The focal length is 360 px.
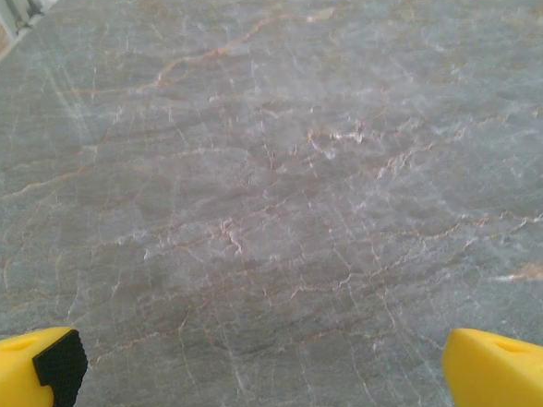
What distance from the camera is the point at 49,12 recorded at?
0.364 meters

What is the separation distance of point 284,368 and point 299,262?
0.052 meters

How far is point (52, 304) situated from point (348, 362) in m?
0.142

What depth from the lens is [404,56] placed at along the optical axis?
30.2cm

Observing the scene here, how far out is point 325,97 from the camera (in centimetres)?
26.9

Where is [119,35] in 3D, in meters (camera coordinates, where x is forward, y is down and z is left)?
(0.331, -0.155, 0.140)

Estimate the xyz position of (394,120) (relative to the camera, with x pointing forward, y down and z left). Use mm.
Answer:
(252, -57, -84)

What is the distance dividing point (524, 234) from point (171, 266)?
0.186 metres

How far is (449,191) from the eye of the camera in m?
0.213

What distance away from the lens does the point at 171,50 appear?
1.024 feet

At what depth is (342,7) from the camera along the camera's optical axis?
357 mm

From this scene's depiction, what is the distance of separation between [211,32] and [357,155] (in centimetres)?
19.4

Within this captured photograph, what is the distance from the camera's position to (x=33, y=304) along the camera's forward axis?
170 millimetres

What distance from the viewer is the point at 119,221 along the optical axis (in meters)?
0.200

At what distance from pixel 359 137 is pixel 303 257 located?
10.0cm

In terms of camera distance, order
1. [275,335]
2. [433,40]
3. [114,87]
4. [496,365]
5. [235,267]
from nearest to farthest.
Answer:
[496,365], [275,335], [235,267], [114,87], [433,40]

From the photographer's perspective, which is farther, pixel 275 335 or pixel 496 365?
pixel 275 335

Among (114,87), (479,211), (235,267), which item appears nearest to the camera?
(235,267)

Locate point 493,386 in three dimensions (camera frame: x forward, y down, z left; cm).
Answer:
(7.7, 3.9, -4.7)

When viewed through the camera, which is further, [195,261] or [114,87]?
[114,87]

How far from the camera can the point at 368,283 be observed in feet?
0.581

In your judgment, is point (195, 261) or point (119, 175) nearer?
point (195, 261)

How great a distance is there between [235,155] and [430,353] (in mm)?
152
